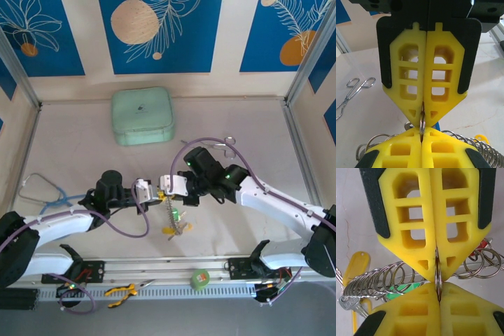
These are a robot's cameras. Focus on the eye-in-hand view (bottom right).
Prompt: How far ahead, along the approach direction, is the yellow tag at pixel column 356, row 265 from the gripper fingers?
Response: That'd be 10.9 cm.

Prompt: Work out how far left or right the yellow tag at pixel column 356, row 265 is from the claw.
Response: Approximately 10.6 cm to the left.

